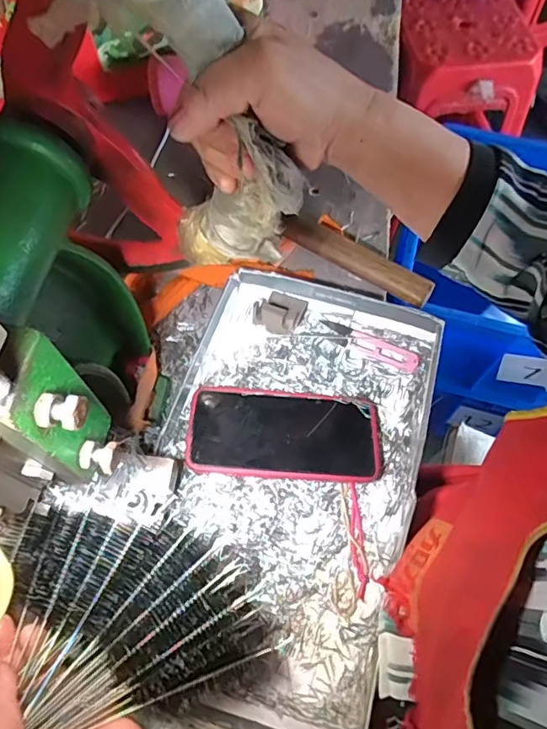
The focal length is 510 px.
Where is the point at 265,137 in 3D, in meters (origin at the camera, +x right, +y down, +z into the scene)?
(-0.004, -0.120, 0.271)

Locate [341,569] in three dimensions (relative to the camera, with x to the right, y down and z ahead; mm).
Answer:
(54, 162, 409)

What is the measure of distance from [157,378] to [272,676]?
0.823 feet

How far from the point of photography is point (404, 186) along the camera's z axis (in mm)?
315

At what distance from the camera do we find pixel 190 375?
1.512 ft

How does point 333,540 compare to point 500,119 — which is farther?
point 500,119

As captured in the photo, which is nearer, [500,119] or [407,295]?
[407,295]

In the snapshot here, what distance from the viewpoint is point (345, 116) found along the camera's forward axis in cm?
26.6

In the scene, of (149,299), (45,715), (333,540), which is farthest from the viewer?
(149,299)

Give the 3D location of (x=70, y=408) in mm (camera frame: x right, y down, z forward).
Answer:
(-82, 18, 210)

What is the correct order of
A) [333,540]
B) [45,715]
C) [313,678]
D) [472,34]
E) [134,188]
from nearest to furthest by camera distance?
[45,715] < [134,188] < [313,678] < [333,540] < [472,34]

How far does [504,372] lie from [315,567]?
626 mm

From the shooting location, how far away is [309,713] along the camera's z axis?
0.37 metres

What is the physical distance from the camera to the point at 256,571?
40.1 cm

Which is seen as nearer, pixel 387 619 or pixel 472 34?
pixel 387 619

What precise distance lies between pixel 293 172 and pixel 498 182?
0.419 ft

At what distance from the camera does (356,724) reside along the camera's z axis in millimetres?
362

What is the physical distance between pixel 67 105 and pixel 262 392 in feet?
0.87

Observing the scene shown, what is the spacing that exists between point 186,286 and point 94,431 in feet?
0.97

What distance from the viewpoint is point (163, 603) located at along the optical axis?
0.29 metres

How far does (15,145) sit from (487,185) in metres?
0.27

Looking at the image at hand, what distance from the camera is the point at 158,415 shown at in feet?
1.51

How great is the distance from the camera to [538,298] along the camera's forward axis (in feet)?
1.12
